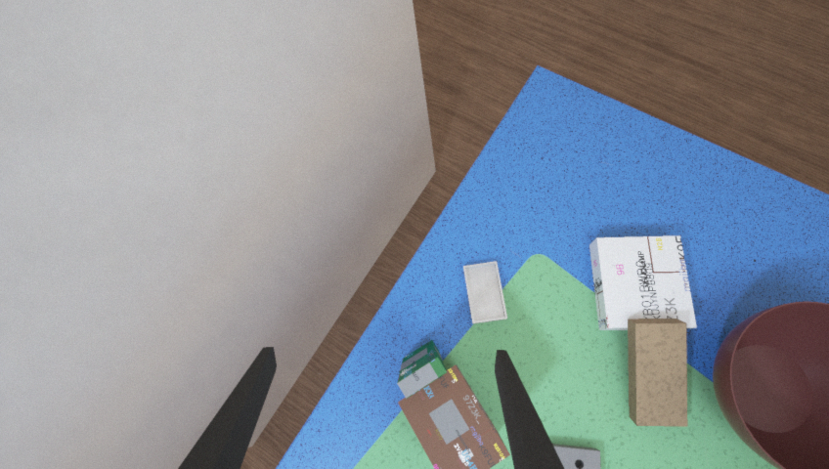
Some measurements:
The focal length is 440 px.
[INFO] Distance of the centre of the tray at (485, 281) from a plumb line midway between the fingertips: 103 mm
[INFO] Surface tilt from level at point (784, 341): 49 deg
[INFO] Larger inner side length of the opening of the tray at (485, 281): 67 mm
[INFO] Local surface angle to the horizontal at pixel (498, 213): 0 deg
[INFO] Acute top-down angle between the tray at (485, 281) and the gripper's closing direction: 82 deg
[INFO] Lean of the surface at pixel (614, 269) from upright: 90 deg
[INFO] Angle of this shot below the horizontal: 72 deg
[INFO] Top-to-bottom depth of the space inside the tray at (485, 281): 8 mm
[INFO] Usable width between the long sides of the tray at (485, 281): 37 mm
